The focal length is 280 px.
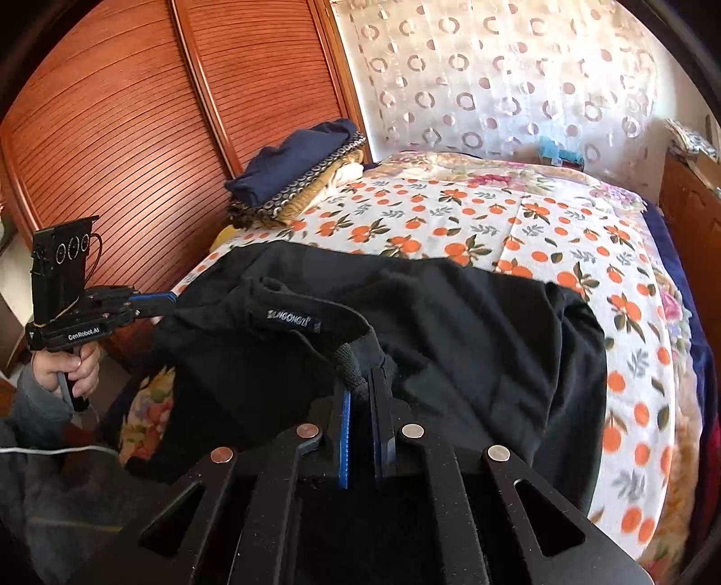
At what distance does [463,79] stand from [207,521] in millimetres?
2131

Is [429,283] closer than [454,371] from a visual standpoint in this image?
No

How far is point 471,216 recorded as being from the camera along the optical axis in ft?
1.087

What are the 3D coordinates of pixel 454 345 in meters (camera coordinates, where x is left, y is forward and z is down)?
(-0.063, 0.176, 0.025)

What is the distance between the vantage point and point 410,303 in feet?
0.659

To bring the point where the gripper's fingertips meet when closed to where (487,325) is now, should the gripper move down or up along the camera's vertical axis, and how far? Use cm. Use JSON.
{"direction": "up", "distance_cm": 2.4}

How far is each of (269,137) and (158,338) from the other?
90.1cm

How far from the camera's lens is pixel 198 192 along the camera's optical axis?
0.756 metres

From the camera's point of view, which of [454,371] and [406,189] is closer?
[454,371]

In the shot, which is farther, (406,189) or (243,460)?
(406,189)

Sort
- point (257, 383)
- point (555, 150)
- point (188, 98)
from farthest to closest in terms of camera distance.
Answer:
point (555, 150), point (188, 98), point (257, 383)

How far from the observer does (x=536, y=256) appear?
253mm

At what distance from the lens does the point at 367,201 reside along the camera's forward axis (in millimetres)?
425

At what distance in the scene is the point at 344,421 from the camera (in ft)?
0.279

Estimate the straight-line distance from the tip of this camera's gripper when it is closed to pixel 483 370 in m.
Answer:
0.085

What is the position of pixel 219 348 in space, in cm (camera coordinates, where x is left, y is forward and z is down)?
(12.7, 23.4, 3.8)

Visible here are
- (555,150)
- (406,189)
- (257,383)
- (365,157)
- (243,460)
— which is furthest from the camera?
(365,157)

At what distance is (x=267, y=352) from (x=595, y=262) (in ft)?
1.142

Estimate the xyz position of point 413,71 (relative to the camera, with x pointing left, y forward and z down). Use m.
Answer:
(-0.388, 1.416, -1.658)

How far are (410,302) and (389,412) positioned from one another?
0.125 metres

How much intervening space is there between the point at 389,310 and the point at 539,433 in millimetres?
141

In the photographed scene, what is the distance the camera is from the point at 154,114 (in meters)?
0.520

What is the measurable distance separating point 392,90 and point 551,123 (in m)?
1.158

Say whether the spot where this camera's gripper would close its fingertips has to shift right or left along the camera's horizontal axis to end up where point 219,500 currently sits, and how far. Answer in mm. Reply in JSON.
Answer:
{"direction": "left", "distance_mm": 34}

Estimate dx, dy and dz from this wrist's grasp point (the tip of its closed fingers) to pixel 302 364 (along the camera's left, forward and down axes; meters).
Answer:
(0.041, 0.069, 0.005)

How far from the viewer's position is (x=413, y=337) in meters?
0.187

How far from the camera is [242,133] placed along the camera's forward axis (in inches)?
30.19
